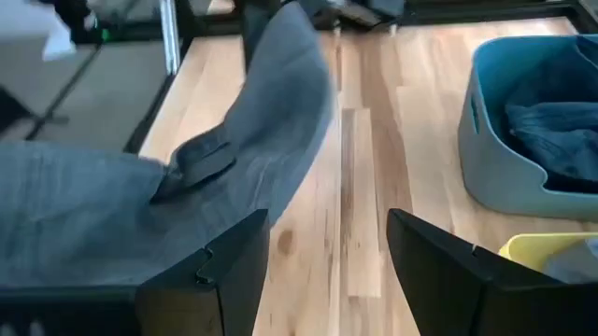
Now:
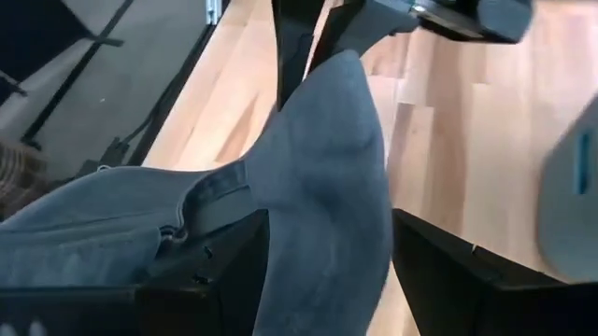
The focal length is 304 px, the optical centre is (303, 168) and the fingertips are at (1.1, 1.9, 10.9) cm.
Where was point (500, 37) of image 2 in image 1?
[390, 15]
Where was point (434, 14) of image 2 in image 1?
[344, 8]
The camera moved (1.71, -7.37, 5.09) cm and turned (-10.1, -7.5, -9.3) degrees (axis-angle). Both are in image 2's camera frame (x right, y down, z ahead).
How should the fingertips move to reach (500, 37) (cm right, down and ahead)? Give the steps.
Match in image 1: (390, 15)
Lens distortion: small
Without the rotation = (390, 15) rotated by (10.1, 7.5, 9.3) degrees = (481, -48)
Disparity in y = -48 - 37 = -85 px
Pixels from centre = -48 - 168 = -216 px
Depth = (focal length × move down - pixels from centre × move ahead) / disparity = (304 × (-7.37) - (-216) × 5.09) / (-85) = (-2240.48 - (-1099.44)) / (-85) = -1141.04 / (-85) = 13.4 cm
Right of the camera = (x - centre x) × depth / focal length = (500 - 303) × 13.4 / 304 = 8.7 cm
Down from the camera = (y - centre y) × depth / focal length = (37 - 168) × 13.4 / 304 = -5.8 cm
From the fingertips = (right, down, depth) - fingertips = (8.7, -5.8, 13.4) - (1.1, 1.9, 10.9) = (7.6, -7.7, 2.5) cm
Between the fingers? no
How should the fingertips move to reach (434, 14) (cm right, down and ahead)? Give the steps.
Match in image 1: (344, 8)
Lens distortion: small
Without the rotation = (344, 8) rotated by (10.1, 7.5, 9.3) degrees = (428, -61)
Disparity in y = -61 - 14 = -75 px
Pixels from centre = -61 - 168 = -229 px
Depth = (focal length × move down - pixels from centre × move ahead) / disparity = (304 × (-7.37) - (-229) × 5.09) / (-75) = (-2240.48 - (-1165.61)) / (-75) = -1074.87 / (-75) = 14.3 cm
Right of the camera = (x - centre x) × depth / focal length = (434 - 303) × 14.3 / 304 = 6.2 cm
Down from the camera = (y - centre y) × depth / focal length = (14 - 168) × 14.3 / 304 = -7.2 cm
From the fingertips = (right, down, depth) - fingertips = (6.2, -7.2, 14.3) - (1.1, 1.9, 10.9) = (5.1, -9.1, 3.4) cm
Between the fingers? no
